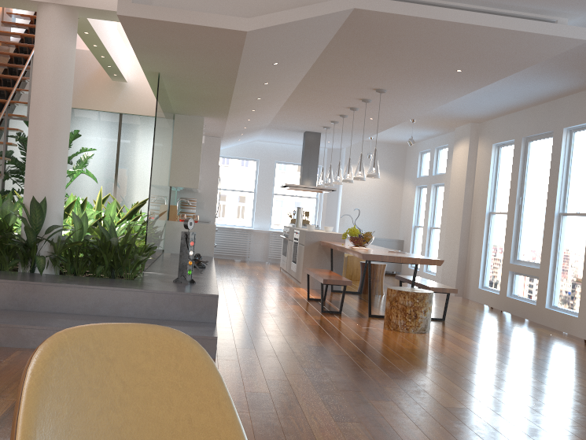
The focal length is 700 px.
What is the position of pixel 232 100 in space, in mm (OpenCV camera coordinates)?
(-684, -1353, 7990)

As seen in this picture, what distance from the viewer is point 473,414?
3.88 metres

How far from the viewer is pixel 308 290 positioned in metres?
8.66

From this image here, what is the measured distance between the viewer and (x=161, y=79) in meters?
6.96

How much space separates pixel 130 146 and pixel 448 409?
289 inches

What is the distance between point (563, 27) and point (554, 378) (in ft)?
8.54

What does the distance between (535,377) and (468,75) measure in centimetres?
307

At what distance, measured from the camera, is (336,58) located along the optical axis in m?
6.57

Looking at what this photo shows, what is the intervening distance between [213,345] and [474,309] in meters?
5.29

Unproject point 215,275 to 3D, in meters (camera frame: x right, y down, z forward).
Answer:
(-0.77, 0.55, 6.90)

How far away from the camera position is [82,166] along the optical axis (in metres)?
9.34

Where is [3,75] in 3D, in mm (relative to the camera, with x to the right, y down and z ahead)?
(-3314, -1645, 8170)

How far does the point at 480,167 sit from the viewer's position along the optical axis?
10.6 m

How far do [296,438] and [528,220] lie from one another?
6.61 meters

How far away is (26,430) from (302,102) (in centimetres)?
815

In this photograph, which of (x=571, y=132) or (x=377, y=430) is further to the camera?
(x=571, y=132)

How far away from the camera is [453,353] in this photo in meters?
5.75

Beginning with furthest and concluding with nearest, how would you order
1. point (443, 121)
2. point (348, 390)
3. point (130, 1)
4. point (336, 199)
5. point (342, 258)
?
point (336, 199) > point (443, 121) > point (342, 258) > point (130, 1) > point (348, 390)

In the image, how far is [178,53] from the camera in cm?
578

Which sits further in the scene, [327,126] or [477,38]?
[327,126]

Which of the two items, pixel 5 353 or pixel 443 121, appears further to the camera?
pixel 443 121

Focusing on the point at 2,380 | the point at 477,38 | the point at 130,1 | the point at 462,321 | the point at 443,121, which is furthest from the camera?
the point at 443,121

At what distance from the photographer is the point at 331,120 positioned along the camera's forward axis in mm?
10619
